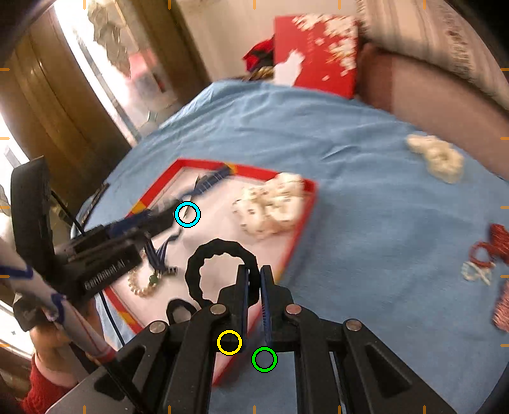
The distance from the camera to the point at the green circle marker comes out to 0.156 metres.
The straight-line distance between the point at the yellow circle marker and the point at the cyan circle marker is 0.242 metres.
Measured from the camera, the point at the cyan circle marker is 0.282 metres away.
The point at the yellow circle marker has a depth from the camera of 0.062 metres.
